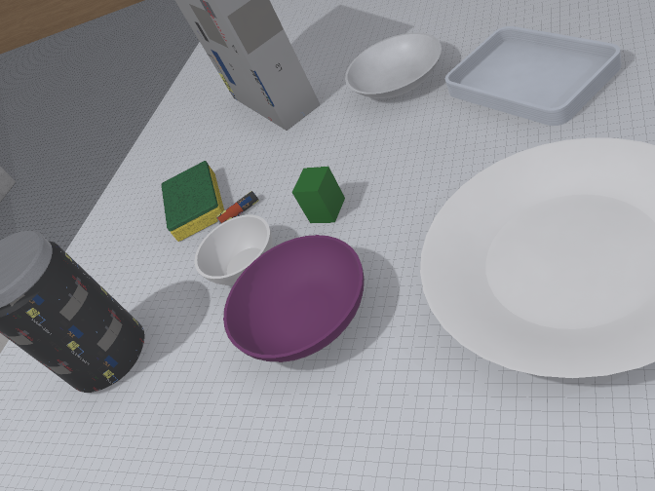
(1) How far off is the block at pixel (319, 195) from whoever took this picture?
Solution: 61.8 centimeters
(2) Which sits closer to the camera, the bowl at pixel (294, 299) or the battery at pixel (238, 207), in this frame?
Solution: The bowl
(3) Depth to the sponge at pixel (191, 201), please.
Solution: 72.9 centimeters
